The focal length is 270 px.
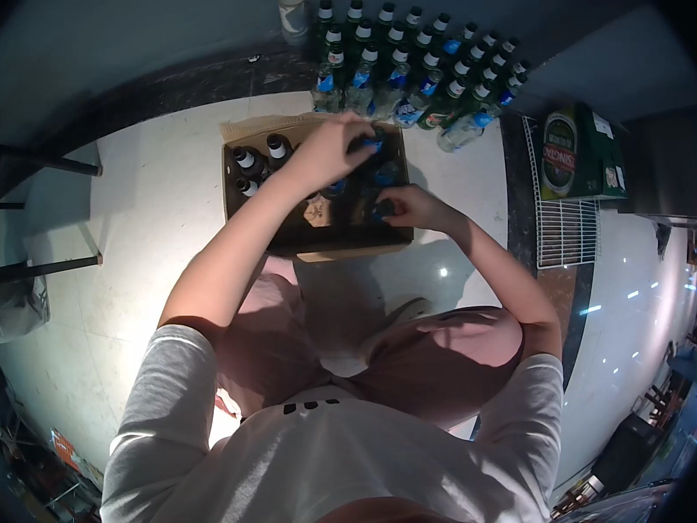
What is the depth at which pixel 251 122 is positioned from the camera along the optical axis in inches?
16.40

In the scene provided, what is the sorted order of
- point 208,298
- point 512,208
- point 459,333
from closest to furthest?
point 208,298 → point 459,333 → point 512,208

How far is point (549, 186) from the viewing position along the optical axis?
663mm

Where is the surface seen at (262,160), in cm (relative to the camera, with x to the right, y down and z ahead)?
(-19.0, -22.3, 54.1)

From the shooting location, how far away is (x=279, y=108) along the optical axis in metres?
0.654

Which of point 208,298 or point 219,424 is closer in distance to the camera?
point 208,298

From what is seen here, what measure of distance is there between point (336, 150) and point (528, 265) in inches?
32.35

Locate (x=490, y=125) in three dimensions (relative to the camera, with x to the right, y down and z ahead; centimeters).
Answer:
(47.8, -44.6, 71.4)

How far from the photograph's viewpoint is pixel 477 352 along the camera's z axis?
0.307 metres

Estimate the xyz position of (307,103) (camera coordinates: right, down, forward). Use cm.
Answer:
(-11.0, -44.3, 65.2)

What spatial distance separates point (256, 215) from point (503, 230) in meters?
0.765

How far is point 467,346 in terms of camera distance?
32.2cm

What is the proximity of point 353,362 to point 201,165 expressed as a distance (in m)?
0.735

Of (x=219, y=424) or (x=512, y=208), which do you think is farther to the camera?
(x=512, y=208)

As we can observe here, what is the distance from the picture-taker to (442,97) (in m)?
0.526

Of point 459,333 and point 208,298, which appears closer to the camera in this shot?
point 208,298

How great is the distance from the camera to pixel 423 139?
714mm

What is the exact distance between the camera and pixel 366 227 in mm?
670

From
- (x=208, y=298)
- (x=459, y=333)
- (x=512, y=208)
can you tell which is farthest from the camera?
(x=512, y=208)

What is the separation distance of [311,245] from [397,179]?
401 millimetres

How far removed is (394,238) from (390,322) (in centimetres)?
24.9

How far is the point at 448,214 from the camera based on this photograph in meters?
0.380

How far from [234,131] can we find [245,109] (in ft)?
1.022
